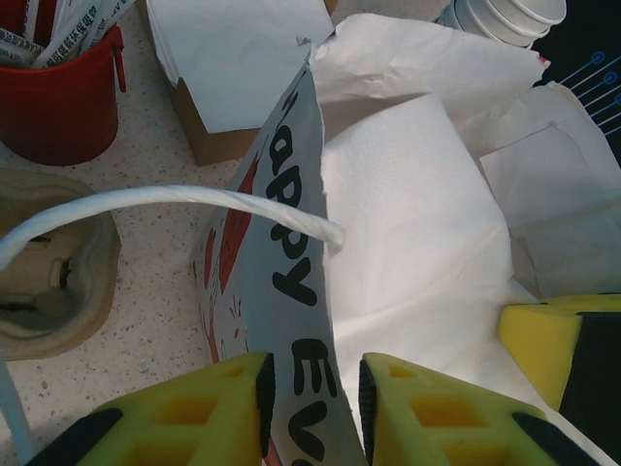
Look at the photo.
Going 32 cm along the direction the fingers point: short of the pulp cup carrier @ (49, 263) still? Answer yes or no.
no
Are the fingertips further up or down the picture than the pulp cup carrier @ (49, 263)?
down
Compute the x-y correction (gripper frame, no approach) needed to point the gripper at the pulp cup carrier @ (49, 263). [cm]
left: 17.7; down: 5.8
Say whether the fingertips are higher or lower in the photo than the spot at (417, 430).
higher
